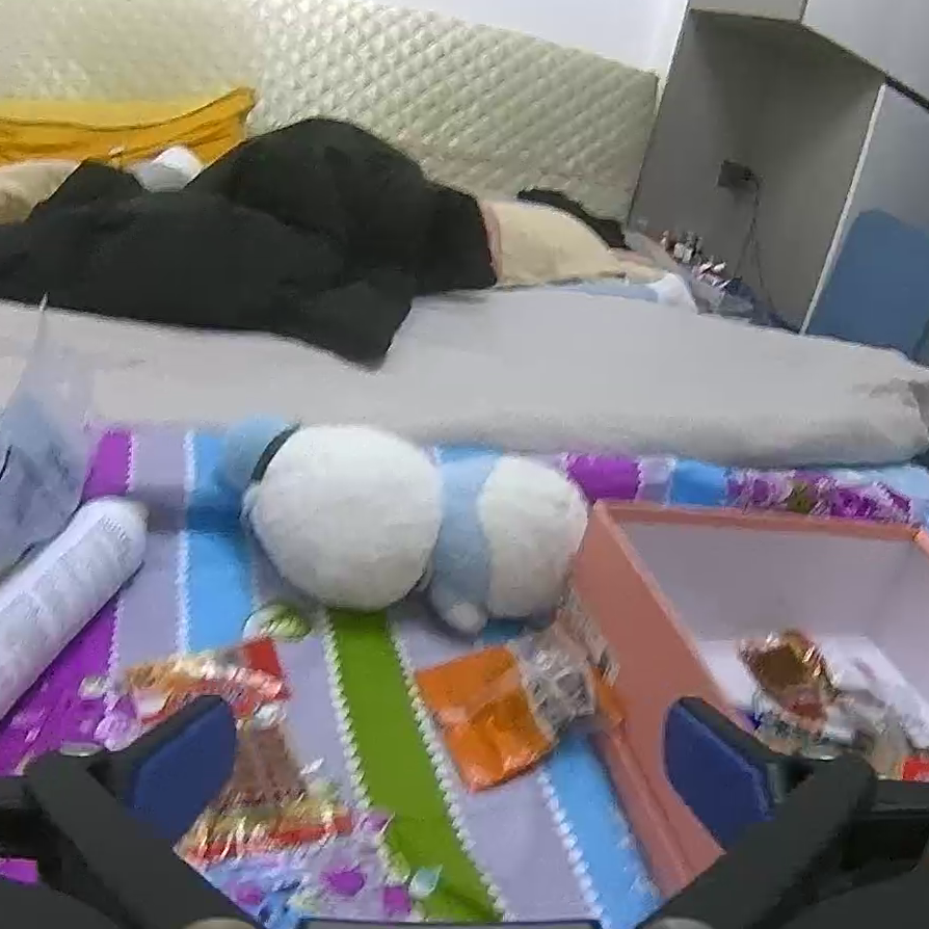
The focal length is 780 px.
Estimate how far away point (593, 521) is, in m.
0.498
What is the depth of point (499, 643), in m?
0.540
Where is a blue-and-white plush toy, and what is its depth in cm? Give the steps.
Location: (357, 519)
Edges: (241, 495), (571, 561)
Size in the image = √((571 − 241)² + (561 − 495)²) = 337 px
Actual size ≈ 23.2 cm
Depth = focal length × actual size ÷ size in the image = 780 × 23.2 ÷ 337 = 53.7 cm
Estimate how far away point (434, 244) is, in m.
0.962
